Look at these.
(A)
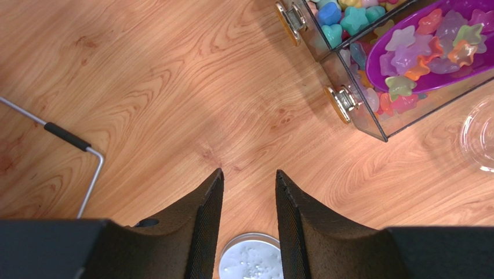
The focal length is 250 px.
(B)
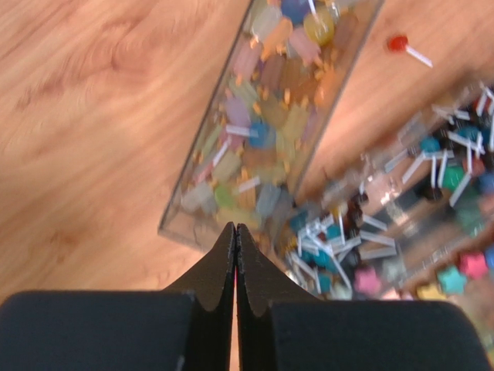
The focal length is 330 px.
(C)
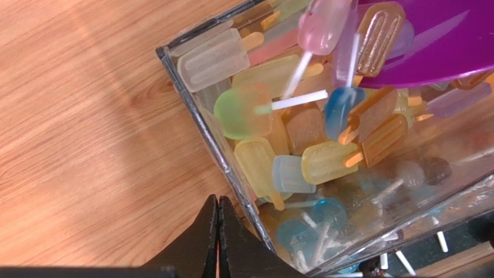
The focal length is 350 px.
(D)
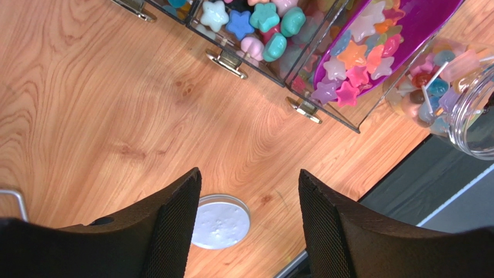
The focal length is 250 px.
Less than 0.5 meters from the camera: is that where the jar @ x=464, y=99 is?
Yes.
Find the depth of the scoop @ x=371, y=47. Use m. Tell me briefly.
That's 0.187 meters.
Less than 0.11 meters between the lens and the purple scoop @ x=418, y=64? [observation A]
No.
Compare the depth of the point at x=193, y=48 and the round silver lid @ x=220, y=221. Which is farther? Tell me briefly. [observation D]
The farther one is the round silver lid @ x=220, y=221.
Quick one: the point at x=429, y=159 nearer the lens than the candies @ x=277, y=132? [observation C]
No.
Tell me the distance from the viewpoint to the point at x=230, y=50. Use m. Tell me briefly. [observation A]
I'd say 0.253 meters.
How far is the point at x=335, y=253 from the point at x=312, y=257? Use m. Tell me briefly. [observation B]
Straight line: 0.021 meters.
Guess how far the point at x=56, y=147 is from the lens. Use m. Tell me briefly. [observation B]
0.282 meters or so.
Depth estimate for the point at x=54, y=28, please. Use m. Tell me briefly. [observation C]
0.135 meters.
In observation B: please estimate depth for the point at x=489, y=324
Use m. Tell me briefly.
Around 0.319 meters.
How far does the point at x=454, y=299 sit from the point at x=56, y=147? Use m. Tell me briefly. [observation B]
It's about 0.379 meters.
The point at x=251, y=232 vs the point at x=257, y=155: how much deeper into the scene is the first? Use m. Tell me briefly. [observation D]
Close to 0.060 meters.
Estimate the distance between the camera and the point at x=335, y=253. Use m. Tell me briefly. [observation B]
I'd estimate 0.289 meters.
